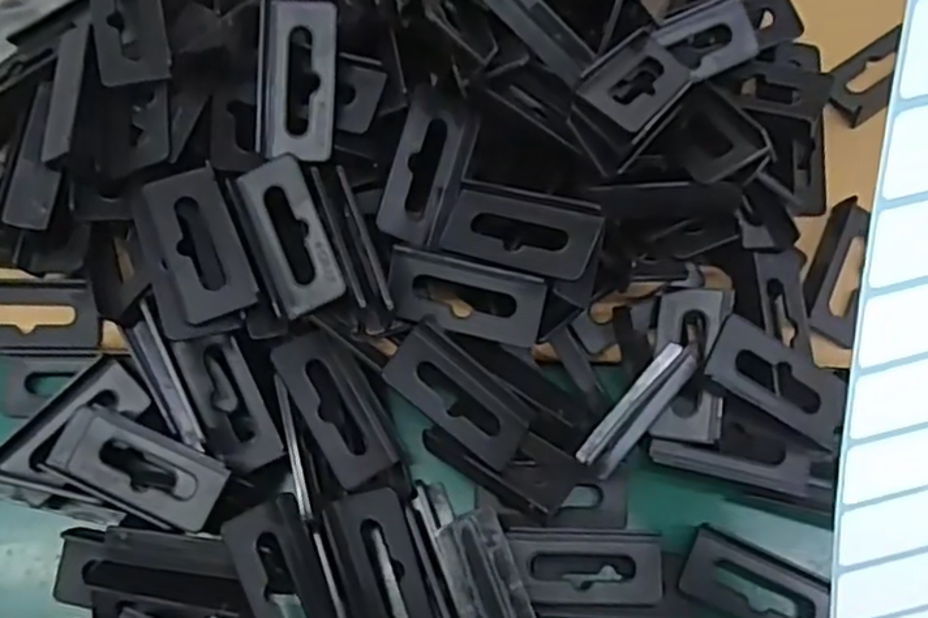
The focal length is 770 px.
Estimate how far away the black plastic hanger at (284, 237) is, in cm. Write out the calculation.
Opposite edges: (260, 165), (316, 309)
Actual size ~ 4.6 cm
Apparent size = sqrt((316 - 260)**2 + (309 - 165)**2) = 155 px
Distance from the camera = focal length * actual size / apparent size = 770 * 4.6 / 155 = 22.9 cm
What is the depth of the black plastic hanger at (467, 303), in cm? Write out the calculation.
Opposite edges: (387, 278), (542, 316)
Actual size ~ 4.7 cm
Apparent size = sqrt((542 - 387)**2 + (316 - 278)**2) = 160 px
Distance from the camera = focal length * actual size / apparent size = 770 * 4.7 / 160 = 22.6 cm
